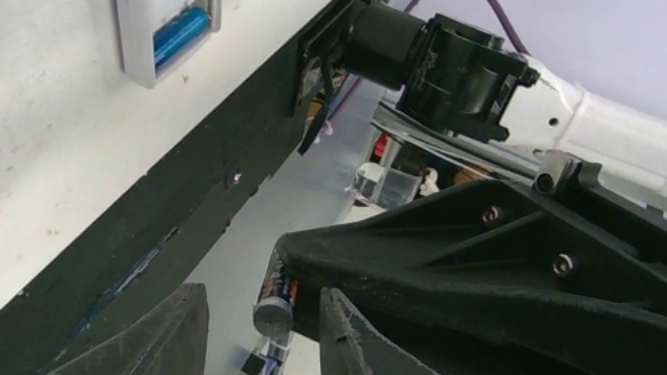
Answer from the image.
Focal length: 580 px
**Question:** how far till the fingertips are even with the blue battery
Measure in cm. A rough figure will do.
**Answer:** approximately 13 cm

**Question:** lateral offset of the blue battery from the gripper fingers (cm)? A rough figure will do.
**Answer:** 4 cm to the left

